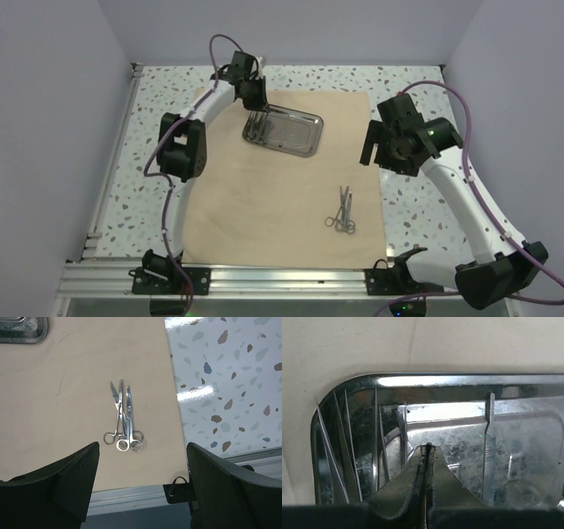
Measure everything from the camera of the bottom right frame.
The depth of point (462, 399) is 18.2 cm.
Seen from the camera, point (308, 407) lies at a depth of 15.0 cm.
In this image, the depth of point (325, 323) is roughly 14.0 cm.
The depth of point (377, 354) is 15.4 cm.
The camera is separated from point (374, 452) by 17.1 cm.
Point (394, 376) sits 16.0 cm from the camera.
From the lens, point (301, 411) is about 15.0 cm away.
